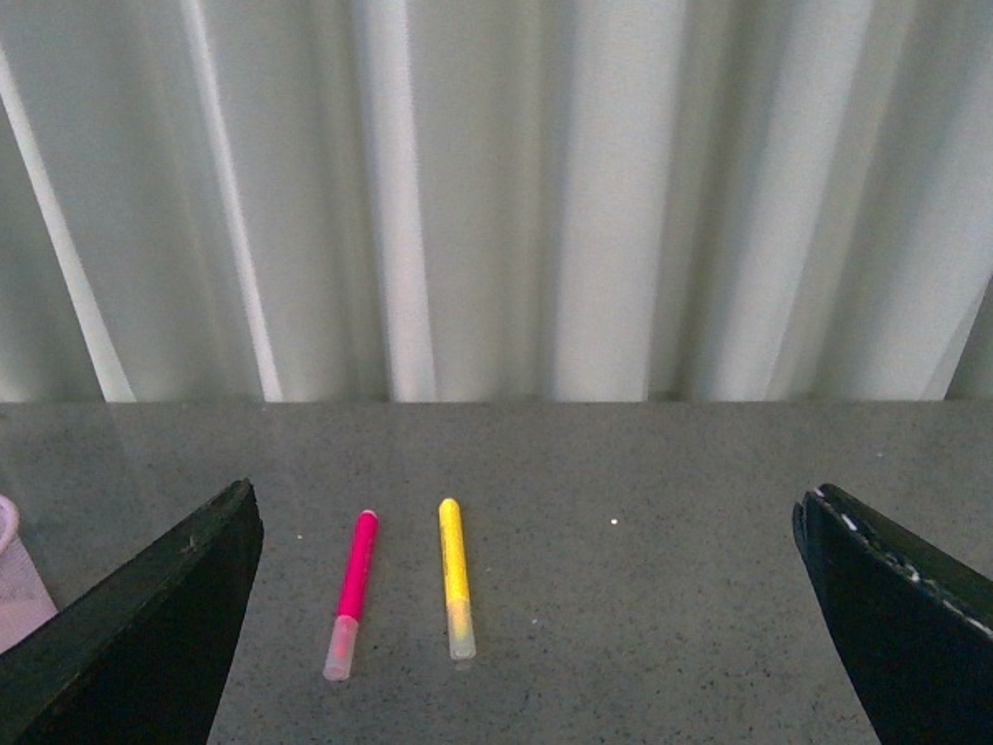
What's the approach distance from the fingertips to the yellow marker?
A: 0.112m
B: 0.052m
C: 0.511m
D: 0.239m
D
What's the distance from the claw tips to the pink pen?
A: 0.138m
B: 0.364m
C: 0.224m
B
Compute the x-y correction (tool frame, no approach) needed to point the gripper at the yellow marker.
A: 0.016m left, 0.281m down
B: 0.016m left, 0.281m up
A
